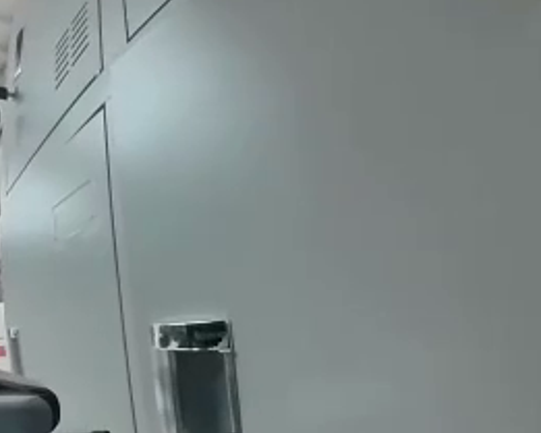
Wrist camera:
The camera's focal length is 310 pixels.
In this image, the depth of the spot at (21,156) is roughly 29 centimeters.
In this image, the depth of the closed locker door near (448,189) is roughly 9 centimeters.
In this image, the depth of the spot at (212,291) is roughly 13 centimeters.
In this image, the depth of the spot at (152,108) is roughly 16 centimeters.
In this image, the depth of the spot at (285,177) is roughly 12 centimeters.
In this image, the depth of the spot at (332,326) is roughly 10 centimeters.
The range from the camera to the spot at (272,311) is 11 centimeters.
